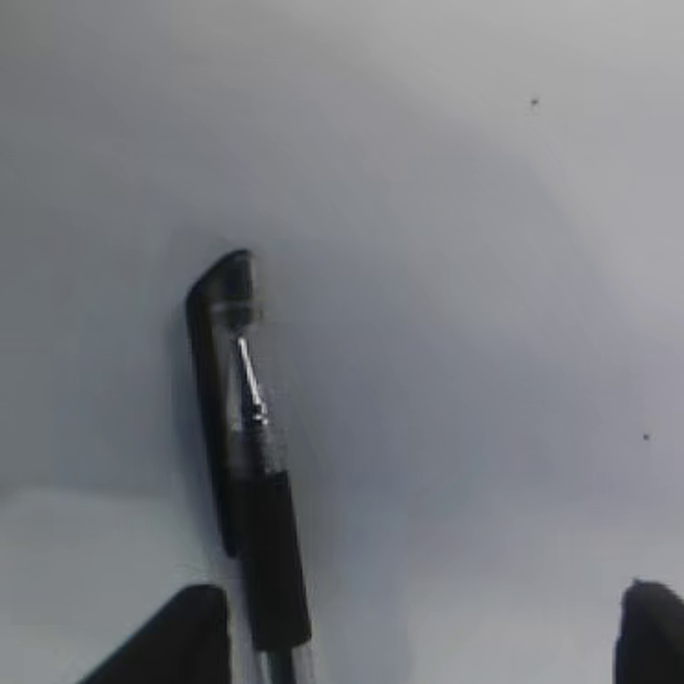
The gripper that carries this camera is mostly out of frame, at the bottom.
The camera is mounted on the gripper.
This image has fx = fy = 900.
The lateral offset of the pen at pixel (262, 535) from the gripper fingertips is 2.8 cm to the left.
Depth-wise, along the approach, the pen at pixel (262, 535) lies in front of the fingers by 3.6 cm.
